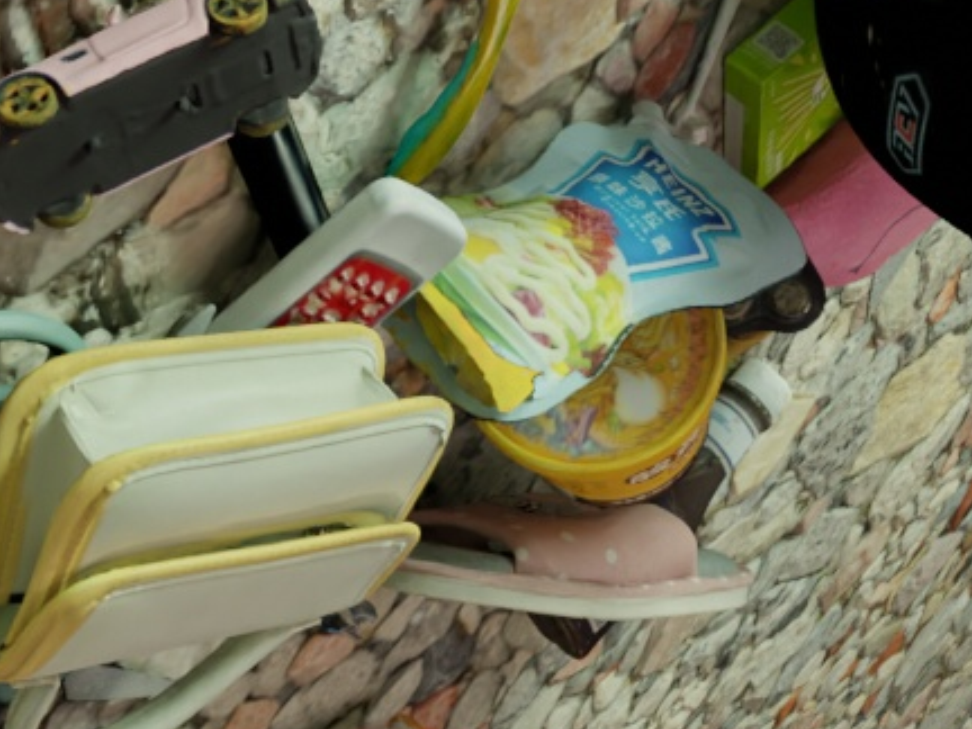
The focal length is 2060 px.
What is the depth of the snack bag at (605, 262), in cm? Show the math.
Endpoints: (390, 330), (772, 200)
Actual size ≈ 16.7 cm
Size in pixels = √((772 - 390)² + (330 - 200)²) = 404 px
Distance from the camera = focal length × actual size / size in pixels = 2060 × 16.7 / 404 = 85.2 cm
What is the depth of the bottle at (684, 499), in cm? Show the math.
Endpoints: (779, 372), (556, 647)
Actual size ≈ 20.0 cm
Size in pixels = √((779 - 556)² + (647 - 372)²) = 354 px
Distance from the camera = focal length × actual size / size in pixels = 2060 × 20.0 / 354 = 116.4 cm
